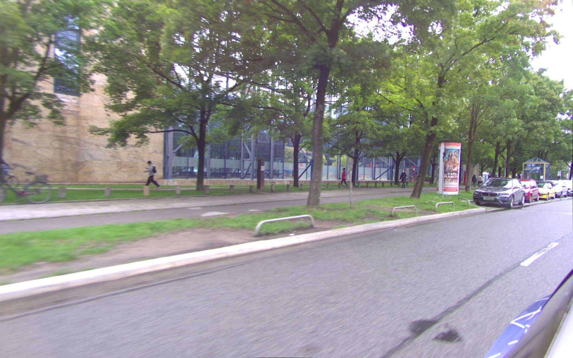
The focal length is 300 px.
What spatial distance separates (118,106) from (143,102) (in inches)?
93.9

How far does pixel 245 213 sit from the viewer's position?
29.9 ft

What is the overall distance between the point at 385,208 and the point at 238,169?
19.2 meters

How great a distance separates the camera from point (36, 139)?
1957 centimetres

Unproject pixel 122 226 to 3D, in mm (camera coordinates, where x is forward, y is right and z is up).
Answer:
(6839, -3693, -1125)

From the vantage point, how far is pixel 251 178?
93.3 feet

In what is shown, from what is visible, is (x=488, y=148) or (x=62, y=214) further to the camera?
(x=488, y=148)

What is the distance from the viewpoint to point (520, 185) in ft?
54.4

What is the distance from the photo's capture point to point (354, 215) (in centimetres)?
982

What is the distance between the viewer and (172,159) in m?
25.3

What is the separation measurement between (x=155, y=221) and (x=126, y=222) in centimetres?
65

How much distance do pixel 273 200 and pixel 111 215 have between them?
6731mm

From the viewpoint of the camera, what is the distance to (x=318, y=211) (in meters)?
9.79

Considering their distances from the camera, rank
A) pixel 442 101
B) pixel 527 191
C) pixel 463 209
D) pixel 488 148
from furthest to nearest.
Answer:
pixel 488 148 > pixel 527 191 > pixel 442 101 > pixel 463 209

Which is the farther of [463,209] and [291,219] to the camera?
[463,209]

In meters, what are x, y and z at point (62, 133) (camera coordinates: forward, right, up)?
(20.38, -15.14, 2.80)

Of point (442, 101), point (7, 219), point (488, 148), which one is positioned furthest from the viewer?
point (488, 148)

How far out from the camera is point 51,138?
20.0 m

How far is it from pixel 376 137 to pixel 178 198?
17.1m

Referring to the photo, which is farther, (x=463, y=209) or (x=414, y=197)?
(x=414, y=197)

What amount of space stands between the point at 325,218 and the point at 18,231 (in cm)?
727

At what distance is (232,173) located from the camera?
3276cm

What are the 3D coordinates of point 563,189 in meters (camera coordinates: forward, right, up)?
(25.15, 23.83, -1.16)
